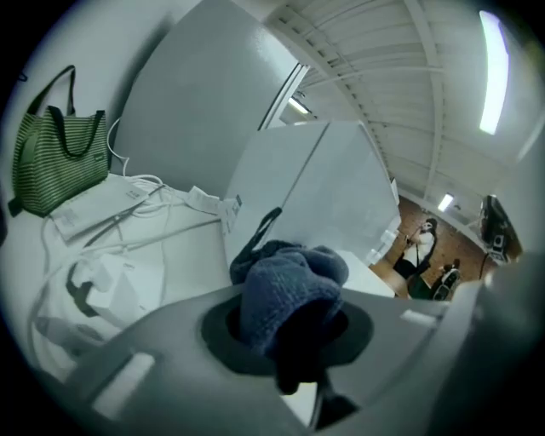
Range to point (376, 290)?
It's 38.1 cm away.

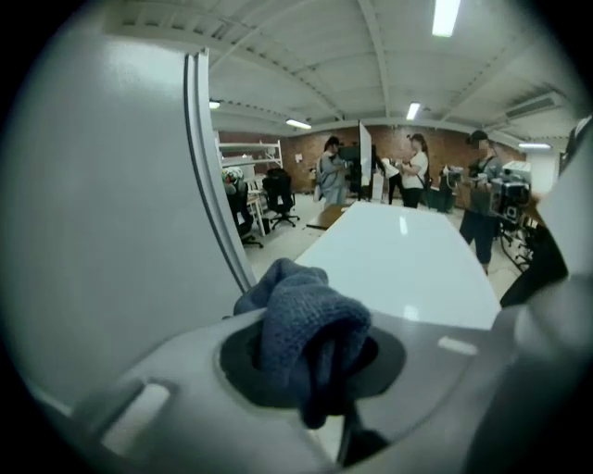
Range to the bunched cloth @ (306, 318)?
It's 5.9 cm away.

